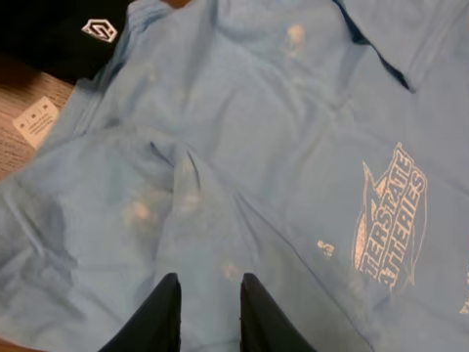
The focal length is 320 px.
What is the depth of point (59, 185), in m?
0.190
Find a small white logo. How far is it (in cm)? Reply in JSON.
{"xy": [99, 28], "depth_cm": 19.0}
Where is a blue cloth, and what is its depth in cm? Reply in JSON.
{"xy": [246, 154], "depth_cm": 21.4}
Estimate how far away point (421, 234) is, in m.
0.231
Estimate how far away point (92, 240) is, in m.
0.190
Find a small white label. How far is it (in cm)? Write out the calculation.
Position in the image: (33, 122)
Edge pixels: (23, 135), (55, 107)
Size in pixels = √((55 − 23)² + (135 − 107)²) = 43 px
True size ≈ 2.5 cm
Distance from the camera = focal length × true size / size in pixels = 320 × 2.5 / 43 = 18.6 cm
